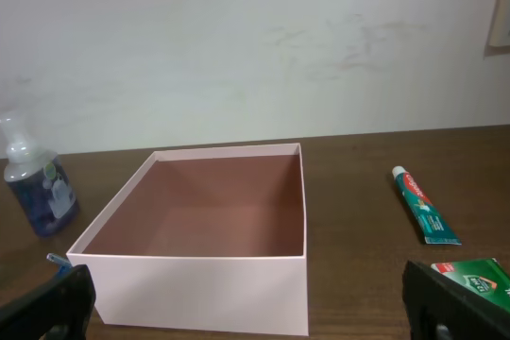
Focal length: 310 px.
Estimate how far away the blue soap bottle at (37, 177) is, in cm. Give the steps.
True span ≈ 16.5 cm
Edge pixels: (3, 118), (64, 225)
Span in the image = √((64 - 3)² + (225 - 118)²) = 123 px
Depth = focal length × true span / span in the image = 310 × 16.5 / 123 = 41.6 cm
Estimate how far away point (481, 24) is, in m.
0.486
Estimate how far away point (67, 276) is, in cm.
8.3
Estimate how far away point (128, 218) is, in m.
0.337
